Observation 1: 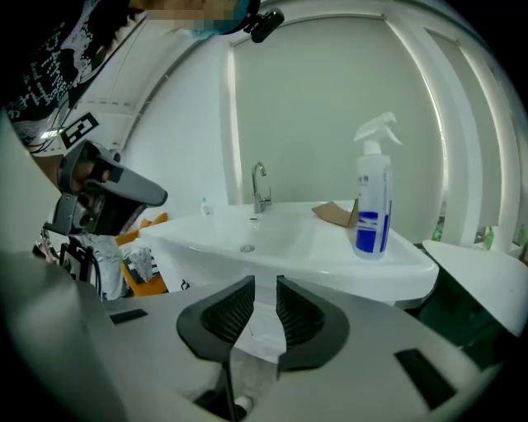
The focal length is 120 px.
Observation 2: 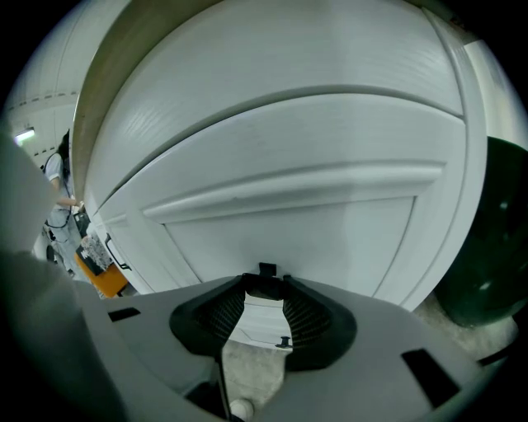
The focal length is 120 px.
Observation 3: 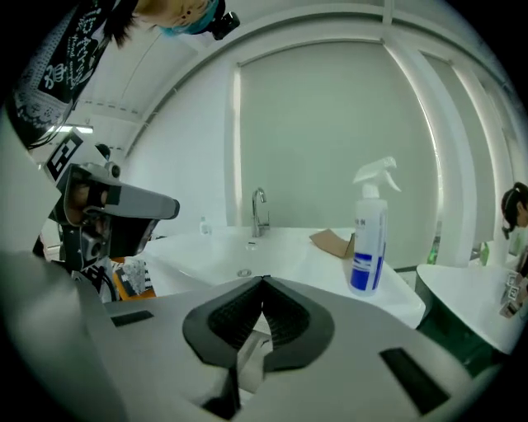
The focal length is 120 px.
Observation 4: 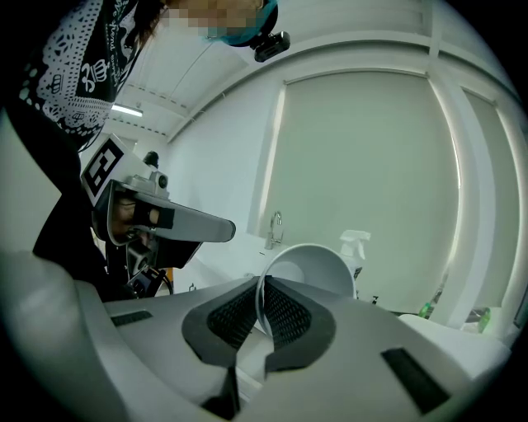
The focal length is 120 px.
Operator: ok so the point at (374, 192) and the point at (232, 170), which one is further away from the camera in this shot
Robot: point at (232, 170)
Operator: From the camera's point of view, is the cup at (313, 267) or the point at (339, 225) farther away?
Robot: point at (339, 225)
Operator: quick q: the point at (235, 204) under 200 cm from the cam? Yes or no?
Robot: Yes.
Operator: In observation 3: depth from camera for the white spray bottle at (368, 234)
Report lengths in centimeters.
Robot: 16.9
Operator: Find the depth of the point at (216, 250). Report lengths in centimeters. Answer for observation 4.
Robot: 76.7
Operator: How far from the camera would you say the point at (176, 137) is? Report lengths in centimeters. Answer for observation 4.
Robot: 261.7
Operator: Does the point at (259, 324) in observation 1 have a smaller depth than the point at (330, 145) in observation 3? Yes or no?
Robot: Yes.
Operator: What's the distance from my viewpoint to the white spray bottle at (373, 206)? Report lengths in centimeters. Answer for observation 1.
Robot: 15.8
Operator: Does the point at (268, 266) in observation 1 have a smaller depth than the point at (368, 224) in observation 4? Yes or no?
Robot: Yes.
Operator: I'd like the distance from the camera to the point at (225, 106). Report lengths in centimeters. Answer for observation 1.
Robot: 72.7
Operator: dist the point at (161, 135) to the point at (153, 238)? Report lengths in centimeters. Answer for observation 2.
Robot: 11.8
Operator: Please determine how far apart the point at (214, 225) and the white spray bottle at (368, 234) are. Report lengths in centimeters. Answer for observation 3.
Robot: 92.0
